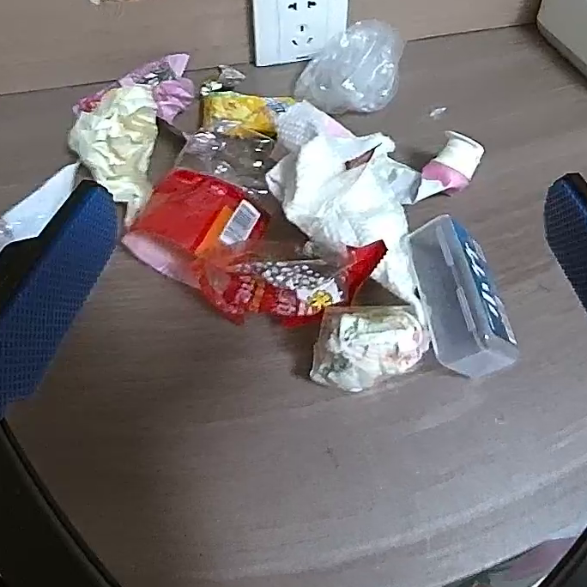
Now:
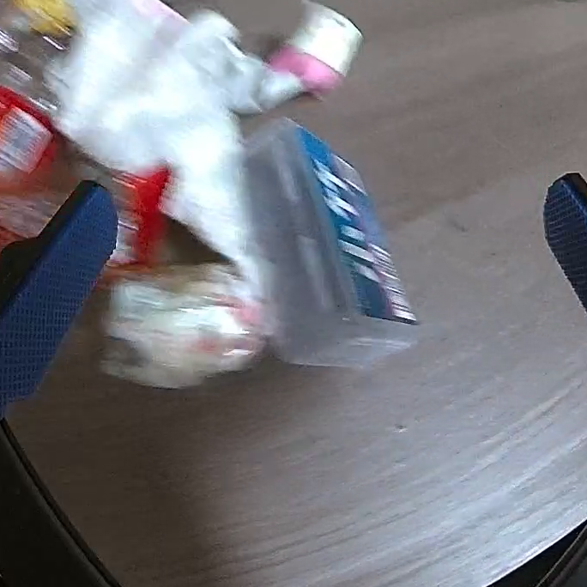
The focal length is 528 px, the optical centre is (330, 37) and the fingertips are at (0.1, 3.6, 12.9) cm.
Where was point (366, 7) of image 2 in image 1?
[483, 127]
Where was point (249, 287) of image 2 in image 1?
[418, 320]
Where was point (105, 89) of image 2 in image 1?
[318, 189]
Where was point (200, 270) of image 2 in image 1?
[387, 309]
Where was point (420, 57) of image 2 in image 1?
[521, 166]
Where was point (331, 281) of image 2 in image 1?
[475, 316]
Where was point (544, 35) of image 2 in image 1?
out of view
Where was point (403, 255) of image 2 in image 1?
[509, 305]
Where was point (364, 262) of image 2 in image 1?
[491, 305]
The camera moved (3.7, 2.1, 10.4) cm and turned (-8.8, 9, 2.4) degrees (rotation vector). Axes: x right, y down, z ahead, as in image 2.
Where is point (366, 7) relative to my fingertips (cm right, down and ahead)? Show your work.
Same point in image 1: (483, 127)
Lens distortion: too large to triangulate
Estimated depth ≈ 33.9 cm
Right of the camera = (x − centre x) × depth ÷ focal length = (366 − 330) × 33.9 ÷ 528 = 2.3 cm
Down from the camera = (y − centre y) × depth ÷ focal length = (7 − 37) × 33.9 ÷ 528 = -1.9 cm
From the fingertips = (right, down, depth) − fingertips = (2.3, -1.9, 33.9) − (0.1, 3.6, 12.9) = (2.2, -5.5, 21.0) cm
Is that point where the fingertips would close? no
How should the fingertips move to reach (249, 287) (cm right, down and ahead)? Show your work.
Same point in image 1: (418, 320)
Lens distortion: too large to triangulate
Estimated depth ≈ 16.7 cm
Right of the camera ≈ -2.8 cm
Down from the camera ≈ 8.7 cm
From the fingertips = (right, down, depth) − fingertips = (-2.8, 8.7, 16.7) − (0.1, 3.6, 12.9) = (-2.9, 5.1, 3.8) cm
Is that point where the fingertips would close? no
